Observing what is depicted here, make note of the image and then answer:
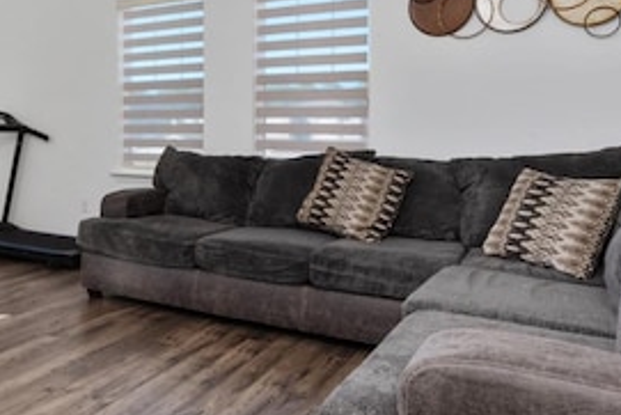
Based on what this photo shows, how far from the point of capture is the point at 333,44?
12.2 ft

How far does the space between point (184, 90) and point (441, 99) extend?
1858mm

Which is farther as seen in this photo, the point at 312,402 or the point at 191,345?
the point at 191,345

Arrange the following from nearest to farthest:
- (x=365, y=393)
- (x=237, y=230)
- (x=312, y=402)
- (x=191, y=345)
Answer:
(x=365, y=393)
(x=312, y=402)
(x=191, y=345)
(x=237, y=230)

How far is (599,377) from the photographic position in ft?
3.31

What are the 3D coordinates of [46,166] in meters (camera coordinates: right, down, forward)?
(-2.34, -0.37, 4.77)

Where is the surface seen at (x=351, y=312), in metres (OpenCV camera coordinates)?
(0.16, 0.46, 2.82)

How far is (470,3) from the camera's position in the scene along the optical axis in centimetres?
335

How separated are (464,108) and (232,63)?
1.56 metres

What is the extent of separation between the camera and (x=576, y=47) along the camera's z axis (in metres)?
3.22

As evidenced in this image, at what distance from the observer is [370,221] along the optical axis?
3.14 meters

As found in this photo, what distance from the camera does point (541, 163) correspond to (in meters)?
3.01

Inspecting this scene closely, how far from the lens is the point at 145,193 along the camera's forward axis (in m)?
3.69

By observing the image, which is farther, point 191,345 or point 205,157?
point 205,157

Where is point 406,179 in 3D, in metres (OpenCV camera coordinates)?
(0.48, -0.18, 3.25)

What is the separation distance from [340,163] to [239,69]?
1.13 meters

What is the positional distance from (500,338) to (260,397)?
1399 millimetres

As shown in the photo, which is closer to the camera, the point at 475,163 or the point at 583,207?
the point at 583,207

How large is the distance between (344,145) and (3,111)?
3.23 m

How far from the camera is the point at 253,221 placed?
3.52 m

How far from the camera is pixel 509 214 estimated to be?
2.82 metres

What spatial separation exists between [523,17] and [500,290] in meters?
1.74

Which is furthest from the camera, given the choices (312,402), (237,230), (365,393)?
(237,230)
